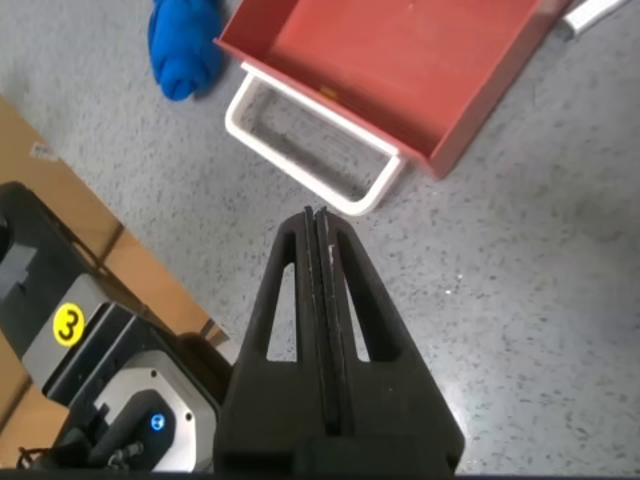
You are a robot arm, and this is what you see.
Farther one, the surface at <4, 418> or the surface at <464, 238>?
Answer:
The surface at <4, 418>
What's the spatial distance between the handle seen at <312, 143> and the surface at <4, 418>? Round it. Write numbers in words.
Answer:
One hundred eighty-seven centimetres
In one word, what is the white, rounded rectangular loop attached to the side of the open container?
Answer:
Handle
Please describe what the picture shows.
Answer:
The picture shows a black robotic gripper above a speckled grey surface, with an open red drawer with a white handle, a rolled blue cloth, and part of another robotic device bearing a yellow label with the number 3.
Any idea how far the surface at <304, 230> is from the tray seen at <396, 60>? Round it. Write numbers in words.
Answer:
Twenty-eight centimetres
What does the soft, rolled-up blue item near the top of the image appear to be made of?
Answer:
Cloth or fabric
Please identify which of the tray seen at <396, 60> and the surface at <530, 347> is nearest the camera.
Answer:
The surface at <530, 347>
